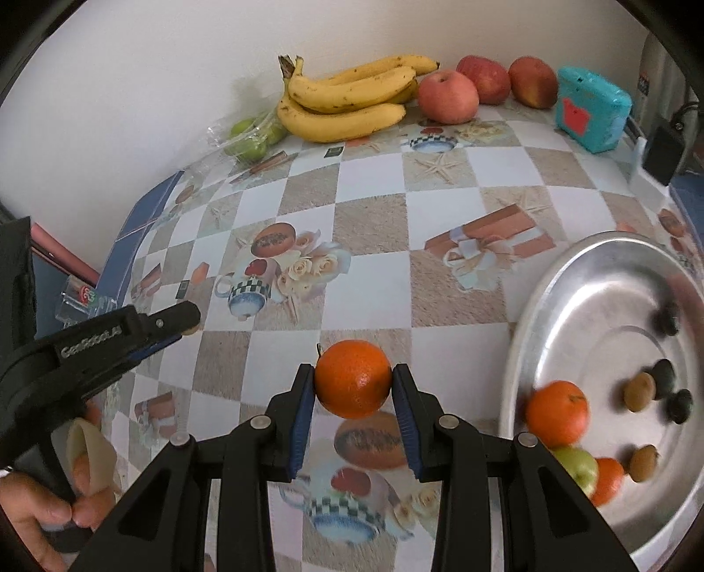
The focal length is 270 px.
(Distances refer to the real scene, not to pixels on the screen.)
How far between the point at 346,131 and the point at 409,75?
108mm

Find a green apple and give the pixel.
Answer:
(577, 467)

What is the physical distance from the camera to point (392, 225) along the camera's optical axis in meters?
0.216

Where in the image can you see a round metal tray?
(585, 273)

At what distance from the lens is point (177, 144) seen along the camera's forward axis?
419 millimetres

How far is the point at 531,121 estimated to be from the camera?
21.9 cm

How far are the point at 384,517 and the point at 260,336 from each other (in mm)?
169

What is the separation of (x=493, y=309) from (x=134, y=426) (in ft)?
1.316

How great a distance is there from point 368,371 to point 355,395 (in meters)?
0.012

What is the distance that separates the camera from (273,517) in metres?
0.149

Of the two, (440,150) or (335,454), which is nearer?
(335,454)

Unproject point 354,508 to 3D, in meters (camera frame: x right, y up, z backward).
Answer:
(0.002, -0.134, -0.138)

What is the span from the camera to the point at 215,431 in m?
0.193

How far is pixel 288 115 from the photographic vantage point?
0.285 m

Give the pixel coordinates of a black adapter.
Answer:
(665, 154)

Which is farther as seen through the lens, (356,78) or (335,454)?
(356,78)

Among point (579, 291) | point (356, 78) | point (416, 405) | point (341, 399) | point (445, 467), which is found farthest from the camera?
point (356, 78)

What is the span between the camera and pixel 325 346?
0.195 metres

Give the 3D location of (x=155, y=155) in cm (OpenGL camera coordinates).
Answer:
(-45.3, 34.2, -43.5)

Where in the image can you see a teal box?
(592, 115)

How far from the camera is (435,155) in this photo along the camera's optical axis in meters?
0.233
